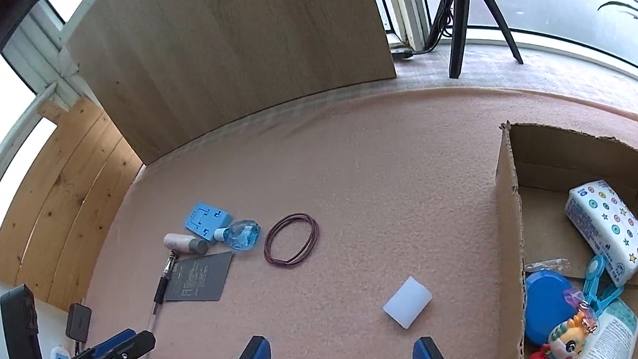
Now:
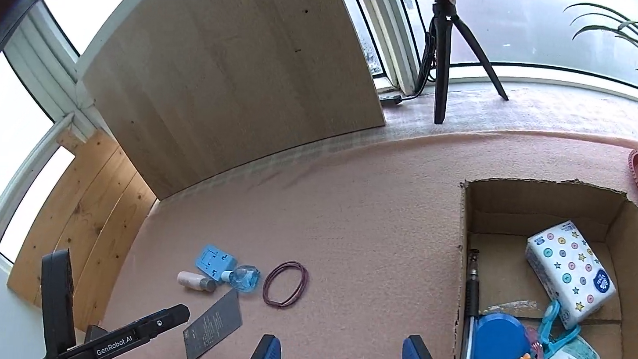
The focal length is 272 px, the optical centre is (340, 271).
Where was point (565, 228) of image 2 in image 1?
[602, 185]
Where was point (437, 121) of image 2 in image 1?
[452, 75]
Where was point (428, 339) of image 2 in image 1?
[466, 300]
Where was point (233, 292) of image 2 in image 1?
[228, 253]
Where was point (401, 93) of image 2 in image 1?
[411, 49]
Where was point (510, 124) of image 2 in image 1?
[528, 85]
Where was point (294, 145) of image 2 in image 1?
[295, 98]
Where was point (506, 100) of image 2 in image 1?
[521, 64]
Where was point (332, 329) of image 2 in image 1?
[351, 289]
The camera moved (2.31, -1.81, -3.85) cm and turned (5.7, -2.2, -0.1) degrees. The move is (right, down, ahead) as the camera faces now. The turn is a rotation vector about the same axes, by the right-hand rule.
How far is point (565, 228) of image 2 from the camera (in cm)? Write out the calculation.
Match in image 1: (602, 185)
Lens distortion: too large to triangulate
Depth ≈ 16.1 cm
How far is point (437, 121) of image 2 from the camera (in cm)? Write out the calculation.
Match in image 1: (452, 75)
Lens distortion: too large to triangulate
Depth ≈ 32.5 cm
